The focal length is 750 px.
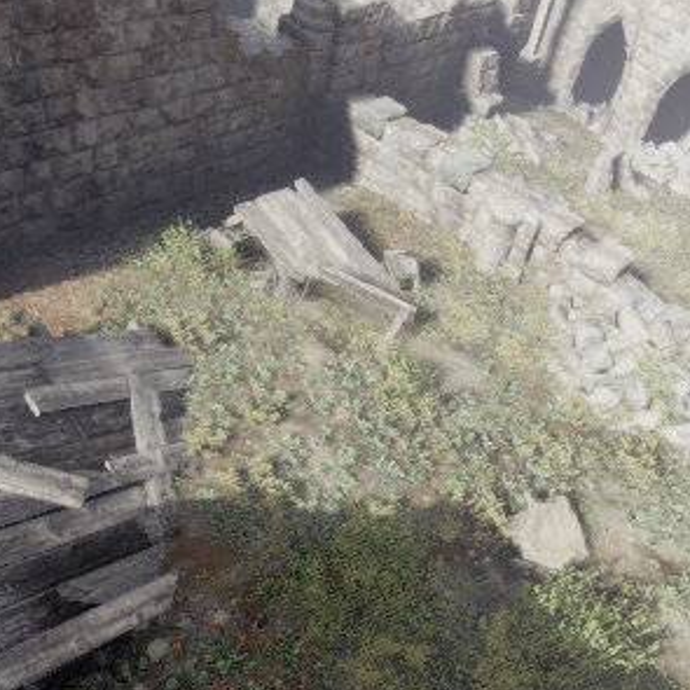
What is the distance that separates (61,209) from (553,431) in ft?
29.0

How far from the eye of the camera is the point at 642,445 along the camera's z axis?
1103 cm

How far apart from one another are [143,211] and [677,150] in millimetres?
15206

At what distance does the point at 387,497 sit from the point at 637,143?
1650 cm

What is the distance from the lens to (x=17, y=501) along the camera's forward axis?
8417mm

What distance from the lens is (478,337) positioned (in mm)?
12852

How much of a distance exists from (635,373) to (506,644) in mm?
5691

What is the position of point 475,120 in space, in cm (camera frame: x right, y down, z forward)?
(353, -578, 1967)

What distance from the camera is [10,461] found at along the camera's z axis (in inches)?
339

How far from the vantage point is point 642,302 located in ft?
43.4

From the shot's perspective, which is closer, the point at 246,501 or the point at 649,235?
the point at 246,501

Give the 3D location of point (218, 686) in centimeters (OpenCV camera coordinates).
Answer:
(-127, 358, 778)

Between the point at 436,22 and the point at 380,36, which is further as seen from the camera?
the point at 436,22

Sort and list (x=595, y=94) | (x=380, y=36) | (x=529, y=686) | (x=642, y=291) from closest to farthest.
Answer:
(x=529, y=686) → (x=642, y=291) → (x=380, y=36) → (x=595, y=94)

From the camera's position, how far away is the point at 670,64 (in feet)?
66.6

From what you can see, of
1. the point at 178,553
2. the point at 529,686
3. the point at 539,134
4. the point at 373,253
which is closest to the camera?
the point at 529,686

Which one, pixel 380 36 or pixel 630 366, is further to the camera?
pixel 380 36

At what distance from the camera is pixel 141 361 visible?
432 inches

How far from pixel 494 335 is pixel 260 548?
602 cm

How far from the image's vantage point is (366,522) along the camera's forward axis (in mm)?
9316

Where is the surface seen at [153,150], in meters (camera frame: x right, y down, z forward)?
(-3.24, -3.33, 13.93)

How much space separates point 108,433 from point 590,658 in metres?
6.45

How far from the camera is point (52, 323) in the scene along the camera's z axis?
11.9 meters
